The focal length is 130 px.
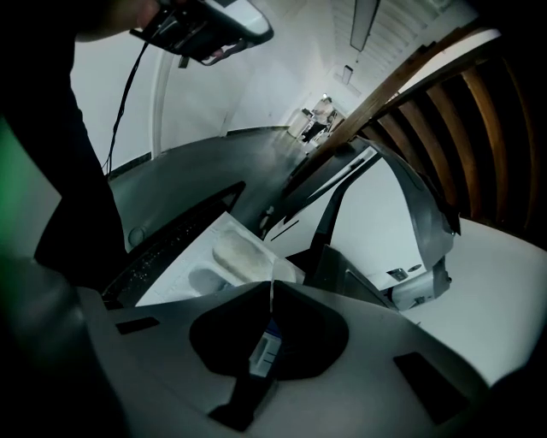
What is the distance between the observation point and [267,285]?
0.103 metres

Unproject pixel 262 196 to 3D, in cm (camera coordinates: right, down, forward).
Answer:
(-10.7, -26.6, 156.9)

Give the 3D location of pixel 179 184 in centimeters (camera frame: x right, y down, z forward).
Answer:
(-88.1, -32.0, 105.7)

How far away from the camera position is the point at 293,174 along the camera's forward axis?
179.1 centimetres

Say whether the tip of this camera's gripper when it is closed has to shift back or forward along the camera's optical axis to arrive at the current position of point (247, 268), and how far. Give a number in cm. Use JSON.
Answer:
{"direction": "forward", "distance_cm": 6.0}

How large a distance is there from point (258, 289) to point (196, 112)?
1.733 meters

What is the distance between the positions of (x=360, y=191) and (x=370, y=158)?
0.457ft

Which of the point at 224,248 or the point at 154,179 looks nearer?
the point at 224,248

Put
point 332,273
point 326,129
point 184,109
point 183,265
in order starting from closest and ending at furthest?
point 183,265, point 332,273, point 184,109, point 326,129

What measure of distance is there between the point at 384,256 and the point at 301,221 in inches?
14.02

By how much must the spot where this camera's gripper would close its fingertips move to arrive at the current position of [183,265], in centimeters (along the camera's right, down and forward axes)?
(-9.3, 0.1, 1.9)

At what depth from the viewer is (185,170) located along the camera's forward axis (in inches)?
45.37

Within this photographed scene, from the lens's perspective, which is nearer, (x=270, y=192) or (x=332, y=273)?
(x=332, y=273)

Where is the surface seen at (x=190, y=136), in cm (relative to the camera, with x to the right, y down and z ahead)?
(-98.2, -98.4, 125.3)

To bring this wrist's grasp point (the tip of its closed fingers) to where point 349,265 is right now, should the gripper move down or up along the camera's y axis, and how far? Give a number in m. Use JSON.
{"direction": "down", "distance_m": 0.027}

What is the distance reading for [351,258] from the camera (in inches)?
14.25

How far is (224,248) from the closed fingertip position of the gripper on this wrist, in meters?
0.081

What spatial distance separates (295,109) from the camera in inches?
114.09

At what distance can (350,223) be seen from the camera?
376 millimetres

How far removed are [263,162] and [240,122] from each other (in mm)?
807

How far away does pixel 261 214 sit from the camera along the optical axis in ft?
4.334

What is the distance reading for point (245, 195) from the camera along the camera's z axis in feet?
4.720

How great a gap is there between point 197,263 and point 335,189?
0.514m

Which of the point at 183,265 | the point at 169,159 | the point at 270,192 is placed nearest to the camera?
the point at 183,265

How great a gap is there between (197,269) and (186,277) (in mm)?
15

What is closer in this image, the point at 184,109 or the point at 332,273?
the point at 332,273

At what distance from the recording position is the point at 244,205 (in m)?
1.358
